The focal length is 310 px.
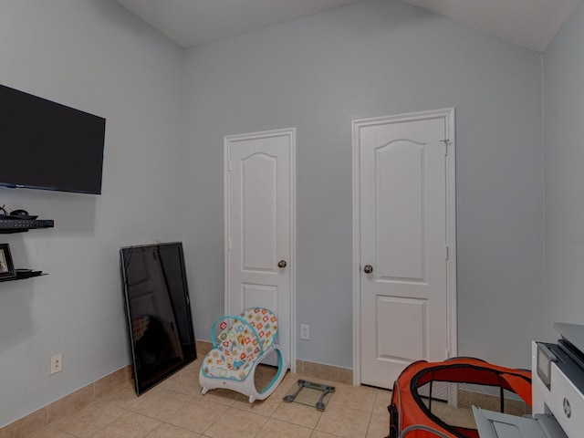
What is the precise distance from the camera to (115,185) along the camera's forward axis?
248 centimetres

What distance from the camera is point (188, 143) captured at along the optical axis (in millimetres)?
3145

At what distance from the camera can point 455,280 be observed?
2.19m

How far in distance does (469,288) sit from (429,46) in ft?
5.78

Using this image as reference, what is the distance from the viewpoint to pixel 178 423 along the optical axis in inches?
79.4

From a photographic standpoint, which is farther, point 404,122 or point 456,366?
point 404,122

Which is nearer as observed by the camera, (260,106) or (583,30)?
(583,30)

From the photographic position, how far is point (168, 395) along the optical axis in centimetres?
235

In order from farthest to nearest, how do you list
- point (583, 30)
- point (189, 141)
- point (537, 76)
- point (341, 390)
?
point (189, 141), point (341, 390), point (537, 76), point (583, 30)

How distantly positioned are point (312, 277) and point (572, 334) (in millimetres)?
1806

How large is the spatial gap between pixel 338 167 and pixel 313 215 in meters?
0.44

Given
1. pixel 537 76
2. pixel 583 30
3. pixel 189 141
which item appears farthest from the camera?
pixel 189 141

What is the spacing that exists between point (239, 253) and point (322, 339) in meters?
1.05

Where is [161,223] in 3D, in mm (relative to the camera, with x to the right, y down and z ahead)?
(-1204, 38, 2900)

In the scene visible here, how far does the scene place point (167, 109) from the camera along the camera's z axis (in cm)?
297

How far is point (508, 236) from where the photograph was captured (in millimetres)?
2088

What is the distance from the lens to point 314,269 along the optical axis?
2.62 meters

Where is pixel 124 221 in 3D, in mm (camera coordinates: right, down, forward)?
(-1368, 19, 2559)

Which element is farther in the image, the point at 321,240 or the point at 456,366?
the point at 321,240

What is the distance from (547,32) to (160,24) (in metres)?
2.88

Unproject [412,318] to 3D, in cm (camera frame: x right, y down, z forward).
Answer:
(89, 73, 231)

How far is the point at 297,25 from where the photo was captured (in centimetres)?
269

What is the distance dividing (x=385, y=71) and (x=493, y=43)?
705 millimetres
